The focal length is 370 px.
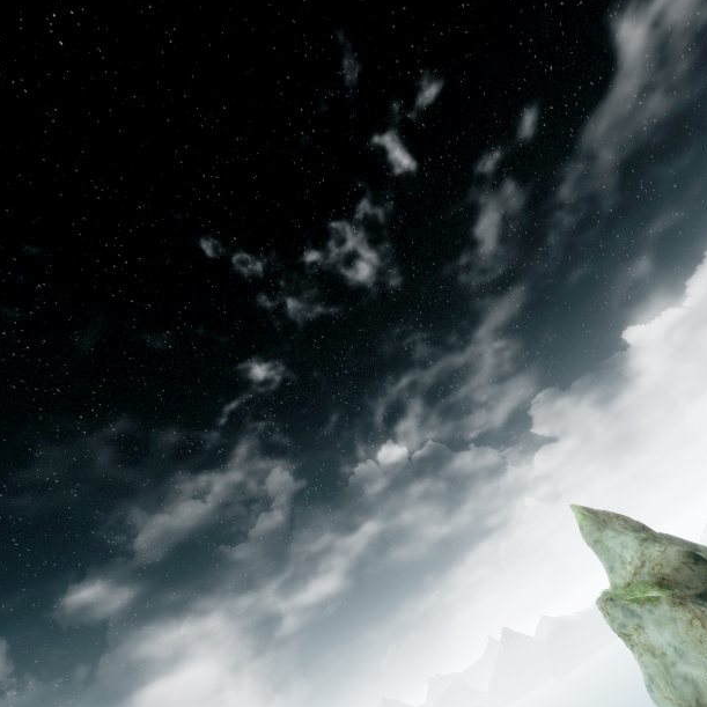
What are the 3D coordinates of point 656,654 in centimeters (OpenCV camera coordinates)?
(2272, 2240, 2718)

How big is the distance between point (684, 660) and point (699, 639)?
1849 mm

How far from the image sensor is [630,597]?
96.8ft

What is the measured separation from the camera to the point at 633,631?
2870cm

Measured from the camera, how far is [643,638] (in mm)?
28110

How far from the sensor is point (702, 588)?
27.7 metres

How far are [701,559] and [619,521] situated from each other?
280 inches

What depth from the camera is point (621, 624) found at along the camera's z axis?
29.4 meters

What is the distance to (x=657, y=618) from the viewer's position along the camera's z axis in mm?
27778

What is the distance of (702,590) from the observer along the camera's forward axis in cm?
2764

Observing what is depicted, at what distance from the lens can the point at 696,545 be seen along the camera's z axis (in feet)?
125

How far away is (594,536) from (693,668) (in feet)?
33.3

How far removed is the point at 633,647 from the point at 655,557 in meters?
7.01

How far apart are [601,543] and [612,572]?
2423mm

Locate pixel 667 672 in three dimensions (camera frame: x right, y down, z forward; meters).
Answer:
(22.77, 23.04, 26.33)

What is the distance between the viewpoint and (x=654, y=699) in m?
26.5

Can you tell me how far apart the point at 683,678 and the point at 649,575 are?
630 centimetres

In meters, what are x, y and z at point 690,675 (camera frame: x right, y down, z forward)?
(23.59, 22.40, 25.42)
